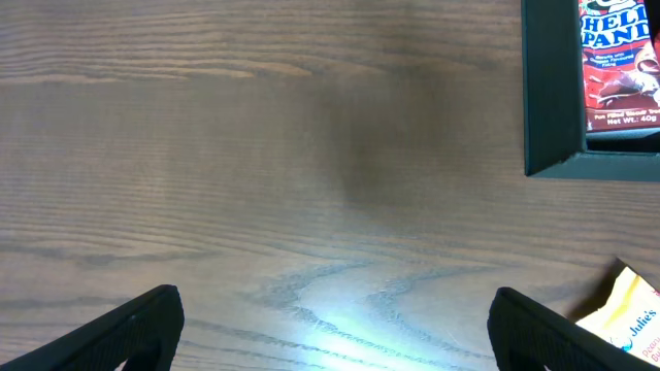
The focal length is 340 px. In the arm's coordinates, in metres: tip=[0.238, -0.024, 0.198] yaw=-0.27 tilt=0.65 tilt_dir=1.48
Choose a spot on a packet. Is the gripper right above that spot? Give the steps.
Packet: pixel (624, 323)
Going straight down, the gripper lands at: (361, 266)
Error right in the image: about 0.197 m
Error up in the image: about -0.037 m
Image right, in the arm's axes = (cos(yaw), sin(yaw)) = (cos(-0.27), sin(-0.27)) = (0.964, -0.267)
Image up, in the arm's axes = (-sin(yaw), cos(yaw)) = (0.267, 0.964)
Move = error right * image right + error up * image up = 0.197 * (0.964, -0.267) + (-0.037) * (0.267, 0.964) = (0.180, -0.088) m
Target = tip + move = (0.238, -0.024) + (0.180, -0.088) = (0.418, -0.112) m
Length of the move = sqrt(0.180^2 + (-0.088)^2) = 0.200 m
Lined up (within 0.02 m)? 0.200 >= 0.02, so no
